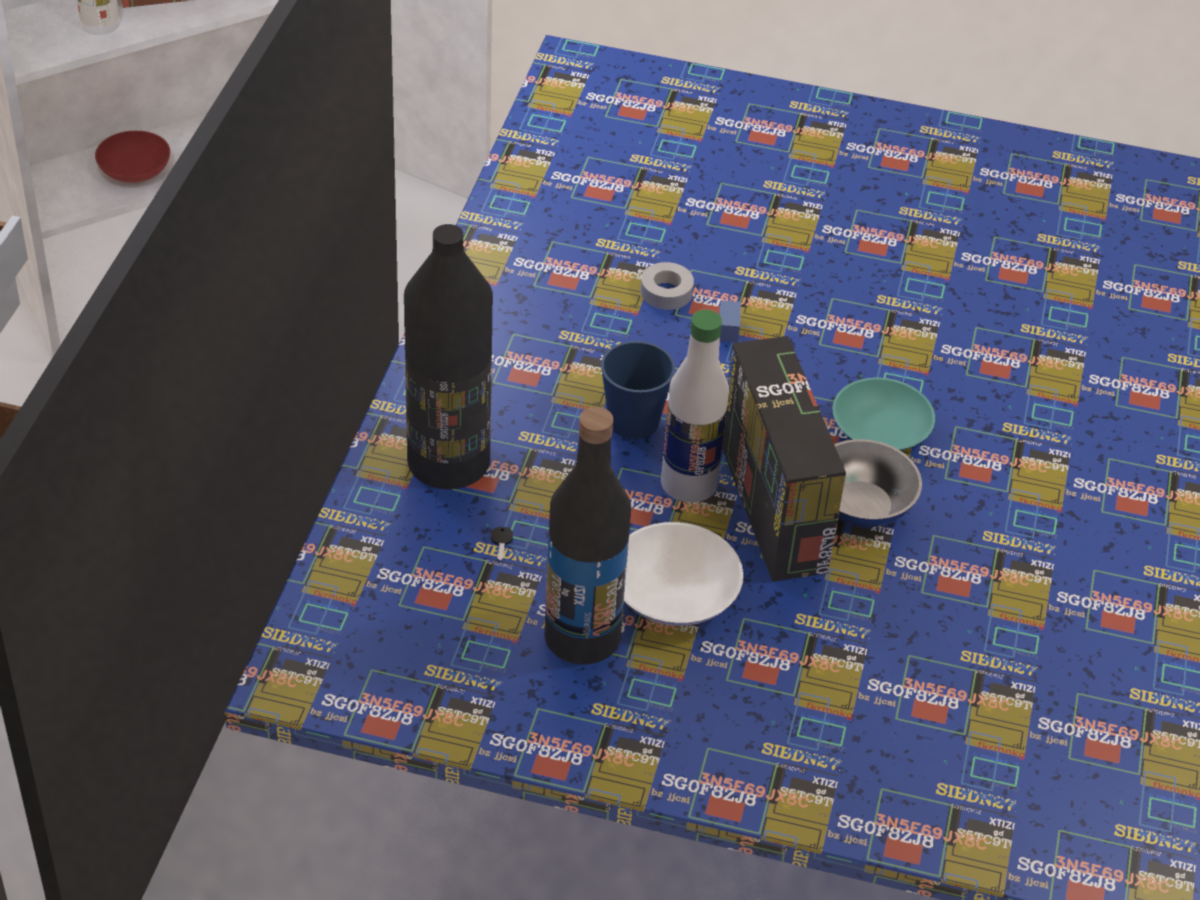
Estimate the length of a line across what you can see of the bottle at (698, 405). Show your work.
Real size ≈ 6.0 cm
Edges: (668, 402), (726, 409)
Size in the image = √((726 − 668)² + (409 − 402)²) = 58 px
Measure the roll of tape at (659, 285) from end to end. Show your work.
Real size ≈ 5.8 cm
Edges: (641, 285), (692, 285)
Size in the image = 692 − 641 = 51 px
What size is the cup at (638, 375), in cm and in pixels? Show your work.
Real size ≈ 10.4 cm
Edges: (638, 341), (638, 438)
Size in the image = 438 − 341 = 97 px
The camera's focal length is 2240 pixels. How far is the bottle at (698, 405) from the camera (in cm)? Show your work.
Depth = focal length × real size ÷ size in the image = 2240 × 6.0 ÷ 58 = 231.7 cm
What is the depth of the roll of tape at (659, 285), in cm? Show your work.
Depth = focal length × real size ÷ size in the image = 2240 × 5.8 ÷ 51 = 254.7 cm
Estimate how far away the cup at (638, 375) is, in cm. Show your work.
Depth = focal length × real size ÷ size in the image = 2240 × 10.4 ÷ 97 = 240.2 cm
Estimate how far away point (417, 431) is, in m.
2.298
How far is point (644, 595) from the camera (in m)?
2.248
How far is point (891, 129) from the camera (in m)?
2.811
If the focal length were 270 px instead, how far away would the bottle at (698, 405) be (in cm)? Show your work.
Depth = focal length × real size ÷ size in the image = 270 × 6.0 ÷ 58 = 27.9 cm
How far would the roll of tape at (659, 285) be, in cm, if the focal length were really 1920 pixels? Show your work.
Depth = focal length × real size ÷ size in the image = 1920 × 5.8 ÷ 51 = 218.4 cm
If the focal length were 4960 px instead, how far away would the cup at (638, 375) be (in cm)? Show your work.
Depth = focal length × real size ÷ size in the image = 4960 × 10.4 ÷ 97 = 531.8 cm
